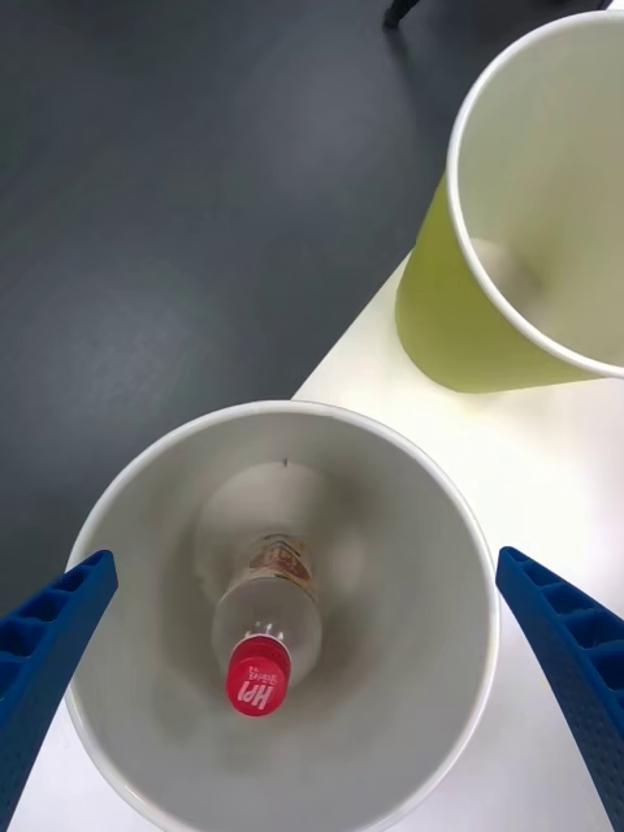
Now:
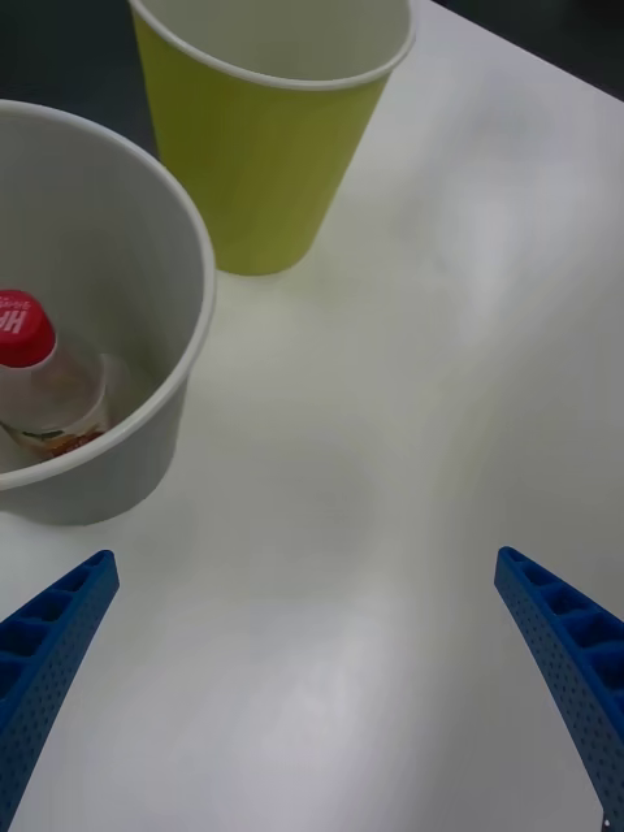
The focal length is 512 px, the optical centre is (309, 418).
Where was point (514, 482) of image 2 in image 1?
out of view
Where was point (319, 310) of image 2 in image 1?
[527, 442]
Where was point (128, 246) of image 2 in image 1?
[385, 479]
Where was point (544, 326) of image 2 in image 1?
out of view
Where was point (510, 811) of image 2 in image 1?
out of view
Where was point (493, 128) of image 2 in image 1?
out of view
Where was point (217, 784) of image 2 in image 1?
out of view
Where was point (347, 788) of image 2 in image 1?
out of view
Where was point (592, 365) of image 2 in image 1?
out of view
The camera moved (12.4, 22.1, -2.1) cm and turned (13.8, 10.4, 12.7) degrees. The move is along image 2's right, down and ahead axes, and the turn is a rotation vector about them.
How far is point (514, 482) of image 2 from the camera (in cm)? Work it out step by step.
Same point in image 1: out of view, so can't triangulate
Depth by eye ~ 50.4 cm
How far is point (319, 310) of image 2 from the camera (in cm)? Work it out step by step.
Same point in image 1: (527, 442)
Lens distortion: small
Corrected for the turn = (527, 442) rotated by (-13.8, -10.4, -12.7) degrees = (442, 525)
Disparity in y = 525 - 310 = 215 px
Pixels from centre = 525 - 418 = 107 px
Depth = (focal length * move down - pixels from centre * move ahead) / disparity = (512 * 22.1 - 107 * (-2.1)) / 215 = (11315.2 - (-224.7)) / 215 = 11539.9 / 215 = 53.7 cm
